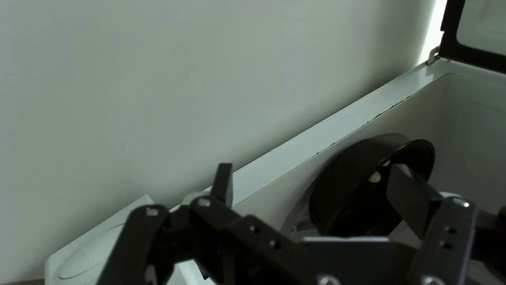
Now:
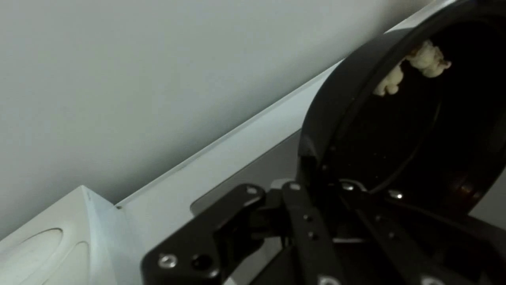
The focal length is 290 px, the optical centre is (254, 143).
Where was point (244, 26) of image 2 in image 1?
[264, 87]
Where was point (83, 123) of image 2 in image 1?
[151, 151]
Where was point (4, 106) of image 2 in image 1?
[109, 137]
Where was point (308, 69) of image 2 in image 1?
[311, 118]
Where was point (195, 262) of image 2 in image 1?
on the gripper
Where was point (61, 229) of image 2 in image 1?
hidden
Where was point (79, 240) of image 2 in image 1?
hidden
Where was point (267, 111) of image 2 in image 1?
[280, 148]
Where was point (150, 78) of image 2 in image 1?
[199, 122]
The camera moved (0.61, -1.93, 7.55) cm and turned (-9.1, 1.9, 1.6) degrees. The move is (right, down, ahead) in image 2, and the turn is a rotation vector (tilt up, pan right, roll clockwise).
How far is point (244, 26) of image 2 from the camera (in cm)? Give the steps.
Match in image 1: (264, 87)
Lens distortion: small
With the camera's turn undone = (264, 87) rotated by (9.1, -1.9, -1.6) degrees = (252, 37)
Disparity in y = 37 − 26 = 11 px
Pixels from centre = 37 − 143 = -106 px
Depth = (focal length × move down − pixels from centre × move ahead) / disparity = (290 × (-1.93) − (-106) × 7.55) / 11 = (-559.7 − (-800.3)) / 11 = 240.6 / 11 = 21.9 cm
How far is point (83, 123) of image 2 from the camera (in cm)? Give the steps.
Match in image 1: (151, 151)
Lens distortion: small
With the camera's turn undone = (151, 151) rotated by (9.1, -1.9, -1.6) degrees = (139, 108)
Disparity in x = 139 − 83 = 56 px
Pixels from centre = 139 − 254 = -115 px
Depth = (focal length × move right − pixels from centre × move ahead) / disparity = (290 × 0.61 − (-115) × 7.55) / 56 = (176.9 − (-868.25)) / 56 = 1045.15 / 56 = 18.7 cm
